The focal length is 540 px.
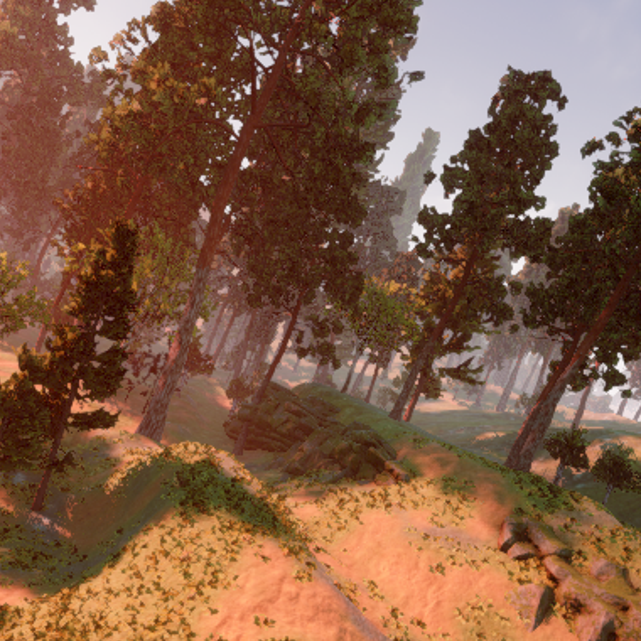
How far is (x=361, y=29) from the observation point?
1790 inches

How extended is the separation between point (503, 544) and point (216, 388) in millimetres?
51650

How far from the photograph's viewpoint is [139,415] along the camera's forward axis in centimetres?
4702

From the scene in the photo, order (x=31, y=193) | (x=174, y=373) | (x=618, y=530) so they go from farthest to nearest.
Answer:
(x=31, y=193) → (x=174, y=373) → (x=618, y=530)

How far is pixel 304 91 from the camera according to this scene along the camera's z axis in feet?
153

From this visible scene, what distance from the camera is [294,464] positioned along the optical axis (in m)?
37.9

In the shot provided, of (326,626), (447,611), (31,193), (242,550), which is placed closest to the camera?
(326,626)

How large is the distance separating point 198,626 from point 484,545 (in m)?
14.9

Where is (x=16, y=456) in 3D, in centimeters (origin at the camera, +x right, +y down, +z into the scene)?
(-1445, 644, 2396)

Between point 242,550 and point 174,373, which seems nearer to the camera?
point 242,550

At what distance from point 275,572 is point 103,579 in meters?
7.11

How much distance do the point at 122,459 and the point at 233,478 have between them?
11.3m

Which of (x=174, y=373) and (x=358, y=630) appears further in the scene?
(x=174, y=373)

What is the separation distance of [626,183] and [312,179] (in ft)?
74.3

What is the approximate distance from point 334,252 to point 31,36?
51602 millimetres

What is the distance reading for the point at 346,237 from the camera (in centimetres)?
4475

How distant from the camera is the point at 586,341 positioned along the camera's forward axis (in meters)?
34.5

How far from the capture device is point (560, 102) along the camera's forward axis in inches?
1833

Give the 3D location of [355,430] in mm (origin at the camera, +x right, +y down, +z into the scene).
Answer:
(2296, 7905, 38193)

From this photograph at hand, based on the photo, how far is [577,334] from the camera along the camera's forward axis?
41.0 metres

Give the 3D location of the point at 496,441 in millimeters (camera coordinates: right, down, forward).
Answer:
(18634, 13119, 59299)

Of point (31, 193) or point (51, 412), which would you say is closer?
point (51, 412)

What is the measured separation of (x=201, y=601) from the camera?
18973 millimetres
